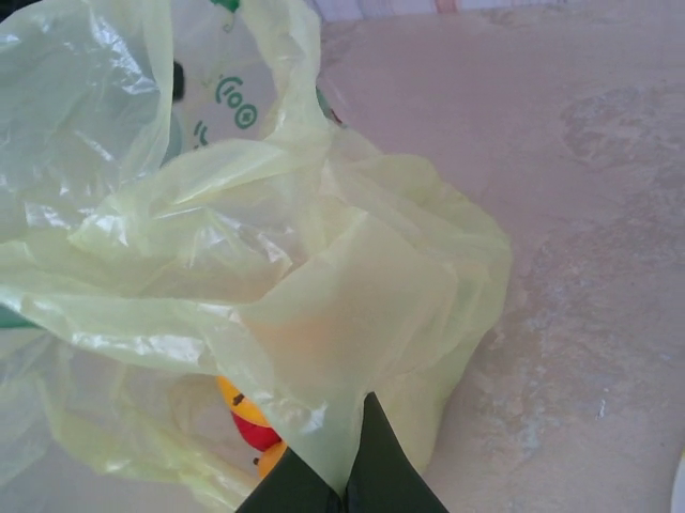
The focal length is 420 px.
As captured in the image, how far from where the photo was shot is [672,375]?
23.2cm

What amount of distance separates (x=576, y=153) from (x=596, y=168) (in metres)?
0.022

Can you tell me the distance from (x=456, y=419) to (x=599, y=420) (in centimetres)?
8.2

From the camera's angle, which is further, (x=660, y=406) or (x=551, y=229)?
(x=551, y=229)

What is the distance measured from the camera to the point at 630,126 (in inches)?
12.67

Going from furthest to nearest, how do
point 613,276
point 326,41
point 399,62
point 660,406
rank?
point 326,41 > point 399,62 > point 613,276 > point 660,406

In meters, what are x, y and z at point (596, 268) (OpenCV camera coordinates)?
(0.172, 0.010, 0.280)

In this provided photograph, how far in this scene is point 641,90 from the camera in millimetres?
334

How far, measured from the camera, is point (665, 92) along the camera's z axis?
323mm

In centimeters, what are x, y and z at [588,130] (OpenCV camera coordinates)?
(20.1, -10.0, 33.9)

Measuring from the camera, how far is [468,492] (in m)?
0.250

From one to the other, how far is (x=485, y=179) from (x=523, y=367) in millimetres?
166

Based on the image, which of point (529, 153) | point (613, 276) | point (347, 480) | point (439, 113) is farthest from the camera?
point (439, 113)

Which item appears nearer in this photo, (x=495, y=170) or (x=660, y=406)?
(x=660, y=406)

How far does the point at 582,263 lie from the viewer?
0.287 m

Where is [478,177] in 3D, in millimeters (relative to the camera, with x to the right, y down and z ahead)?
(121, -66, 367)

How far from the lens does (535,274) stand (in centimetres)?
29.9

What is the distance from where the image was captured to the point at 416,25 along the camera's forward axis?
0.540 meters

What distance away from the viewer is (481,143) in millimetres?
386

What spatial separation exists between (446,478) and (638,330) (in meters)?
0.147

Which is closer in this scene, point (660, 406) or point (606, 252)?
point (660, 406)

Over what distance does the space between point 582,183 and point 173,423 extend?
0.332 metres

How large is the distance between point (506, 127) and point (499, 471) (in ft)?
0.931
